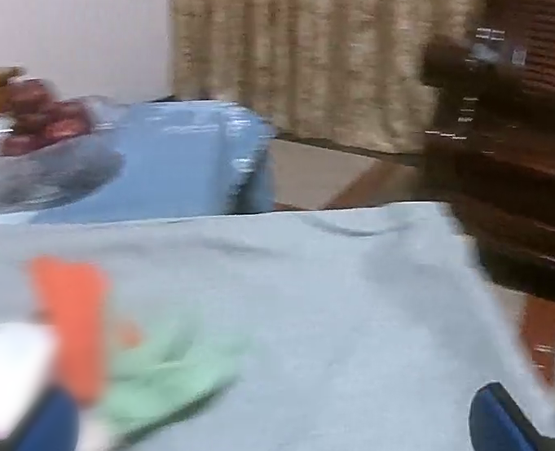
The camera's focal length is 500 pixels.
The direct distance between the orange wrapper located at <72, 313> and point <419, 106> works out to 200.5 cm.
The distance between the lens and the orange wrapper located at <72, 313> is 35.0 cm.
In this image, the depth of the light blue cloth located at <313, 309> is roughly 40.8 cm.
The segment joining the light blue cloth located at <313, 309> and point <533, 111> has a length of 152.8 cm.
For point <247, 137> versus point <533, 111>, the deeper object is point <533, 111>.
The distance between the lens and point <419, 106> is 210.2 cm.
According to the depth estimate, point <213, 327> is 39.0 cm from the camera.
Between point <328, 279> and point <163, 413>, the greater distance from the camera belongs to point <328, 279>.
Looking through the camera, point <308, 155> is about 222.9 cm away.
